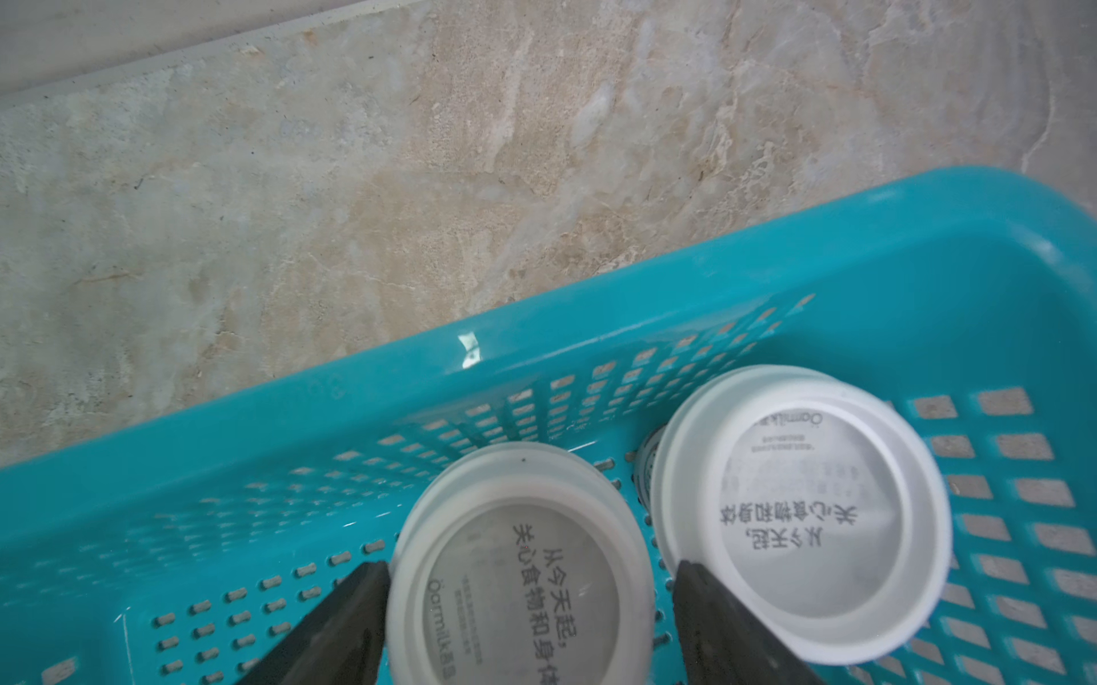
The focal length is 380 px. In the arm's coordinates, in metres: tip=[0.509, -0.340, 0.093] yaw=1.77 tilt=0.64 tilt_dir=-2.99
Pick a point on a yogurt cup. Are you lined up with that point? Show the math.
Yogurt cup: pixel (523, 593)
Where the gripper would land if it went straight down: (535, 573)
Gap right in the image ~ -0.003 m
Gap up in the image ~ 0.001 m
Image right, in the arm's axes = (cos(yaw), sin(yaw)) = (cos(1.77), sin(1.77)) = (-0.198, 0.980)
Image up, in the arm's axes = (-sin(yaw), cos(yaw)) = (-0.980, -0.198)
Move = gap right * image right + gap up * image up = -0.003 * (-0.198, 0.980) + 0.001 * (-0.980, -0.198) = (0.000, -0.003) m
Target = tip + move = (0.509, -0.340) + (0.000, -0.003) = (0.509, -0.343) m
Distance to move = sqrt(0.000**2 + (-0.003)**2) = 0.003 m
Lined up (within 0.02 m)? 0.003 < 0.02, so yes
